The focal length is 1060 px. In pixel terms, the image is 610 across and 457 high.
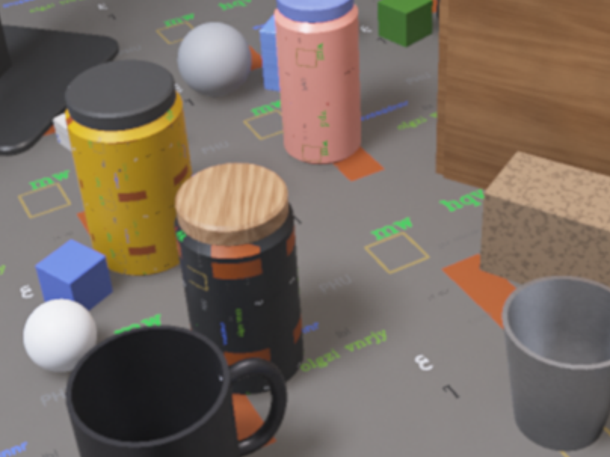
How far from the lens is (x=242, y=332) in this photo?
0.669m

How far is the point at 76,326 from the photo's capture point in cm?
71.1

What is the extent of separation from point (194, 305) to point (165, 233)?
12.8 centimetres

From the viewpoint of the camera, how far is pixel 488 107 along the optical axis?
82.8 centimetres

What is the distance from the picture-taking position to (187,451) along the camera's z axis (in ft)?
1.816

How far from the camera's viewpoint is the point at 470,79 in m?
0.821

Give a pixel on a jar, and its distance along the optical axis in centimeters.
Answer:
(242,267), 63.6 centimeters

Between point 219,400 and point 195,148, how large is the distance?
0.420 meters

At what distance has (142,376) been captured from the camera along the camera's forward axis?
630 millimetres

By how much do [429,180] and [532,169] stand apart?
134 mm

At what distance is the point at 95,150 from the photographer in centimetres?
73.6

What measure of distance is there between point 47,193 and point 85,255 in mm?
148

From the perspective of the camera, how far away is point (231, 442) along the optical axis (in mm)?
589

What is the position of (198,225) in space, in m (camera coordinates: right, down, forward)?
(-0.063, -0.002, 0.626)

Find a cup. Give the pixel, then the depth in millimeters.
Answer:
(569,337), 682 millimeters

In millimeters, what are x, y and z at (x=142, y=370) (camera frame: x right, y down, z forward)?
(-96, 84, 627)

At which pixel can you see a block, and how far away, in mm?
[74,275], 761 mm
